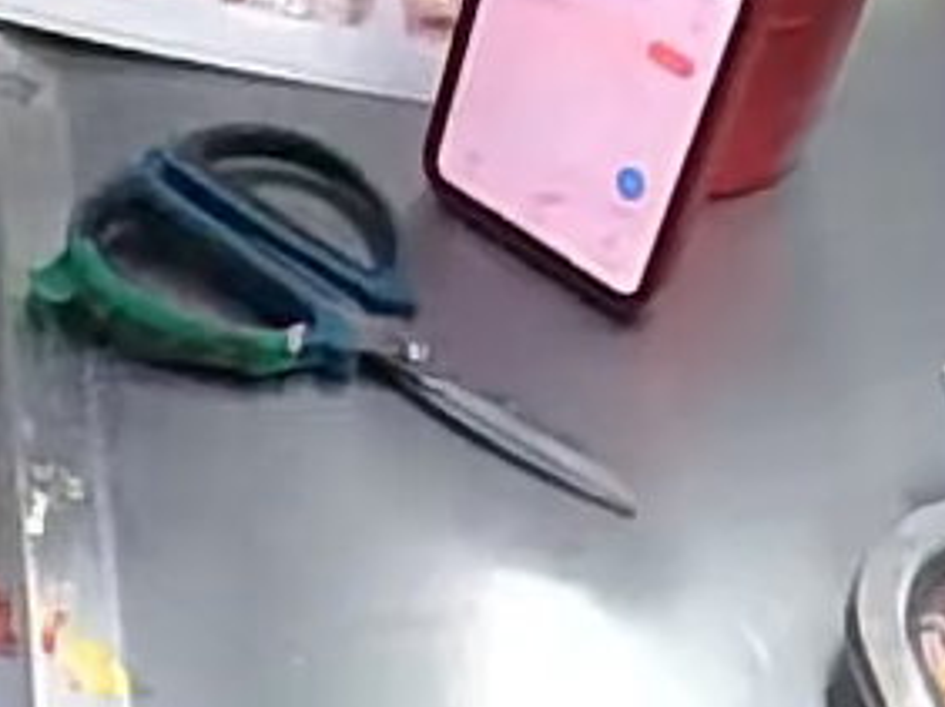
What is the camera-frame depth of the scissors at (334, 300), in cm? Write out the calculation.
Edges: (31, 299), (628, 490)
Physical span across the line of sight: about 16.4 cm
Span in pixels = sqrt((628 - 31)^2 + (490 - 299)^2) = 627 px
Focal length: about 1980 px
Distance from the camera = focal length * physical span / span in pixels = 1980 * 16.4 / 627 = 51.8 cm
